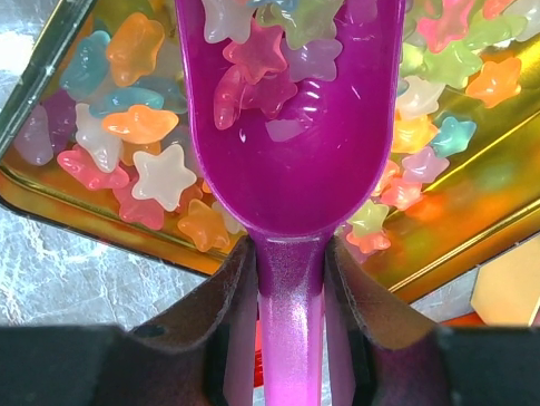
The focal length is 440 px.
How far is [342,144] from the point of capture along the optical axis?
0.122m

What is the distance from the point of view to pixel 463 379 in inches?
1.32

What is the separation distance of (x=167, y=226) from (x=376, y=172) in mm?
77

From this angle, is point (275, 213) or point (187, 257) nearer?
point (275, 213)

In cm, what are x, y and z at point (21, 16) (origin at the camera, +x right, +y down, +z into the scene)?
(-7.8, -5.9, 13.8)

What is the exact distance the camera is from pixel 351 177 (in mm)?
122

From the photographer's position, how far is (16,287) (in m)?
0.197

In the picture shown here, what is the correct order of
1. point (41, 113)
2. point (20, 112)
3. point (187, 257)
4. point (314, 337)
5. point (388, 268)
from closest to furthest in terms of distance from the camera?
point (20, 112), point (41, 113), point (314, 337), point (187, 257), point (388, 268)

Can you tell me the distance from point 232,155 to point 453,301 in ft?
0.860

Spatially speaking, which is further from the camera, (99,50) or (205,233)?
(205,233)

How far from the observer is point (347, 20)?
4.36 inches

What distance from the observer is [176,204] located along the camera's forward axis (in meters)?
0.152

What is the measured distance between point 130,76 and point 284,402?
0.119 meters

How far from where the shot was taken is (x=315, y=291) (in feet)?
0.452

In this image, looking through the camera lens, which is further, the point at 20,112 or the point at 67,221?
the point at 67,221

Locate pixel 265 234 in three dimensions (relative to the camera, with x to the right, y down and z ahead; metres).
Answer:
(-0.001, 0.009, 0.125)

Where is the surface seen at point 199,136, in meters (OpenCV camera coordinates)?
(-0.019, -0.019, 0.122)

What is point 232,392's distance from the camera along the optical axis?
79mm

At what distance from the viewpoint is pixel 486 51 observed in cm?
15.4

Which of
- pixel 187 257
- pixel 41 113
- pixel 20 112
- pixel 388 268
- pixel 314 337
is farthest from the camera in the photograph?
pixel 388 268

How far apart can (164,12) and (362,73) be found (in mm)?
61

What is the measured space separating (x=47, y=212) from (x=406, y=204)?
0.153m

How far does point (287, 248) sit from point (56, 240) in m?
0.113
